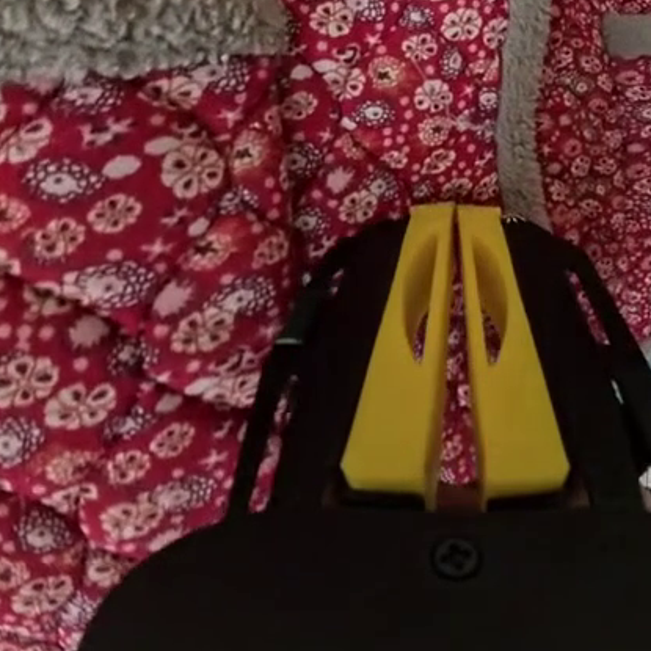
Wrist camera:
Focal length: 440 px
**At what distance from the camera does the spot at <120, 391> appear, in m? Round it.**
About 0.16 metres.

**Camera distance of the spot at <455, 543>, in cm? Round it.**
About 5 centimetres.

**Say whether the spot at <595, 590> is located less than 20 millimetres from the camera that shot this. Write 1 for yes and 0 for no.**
0

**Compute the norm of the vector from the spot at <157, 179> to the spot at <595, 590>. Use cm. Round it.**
About 15 centimetres.

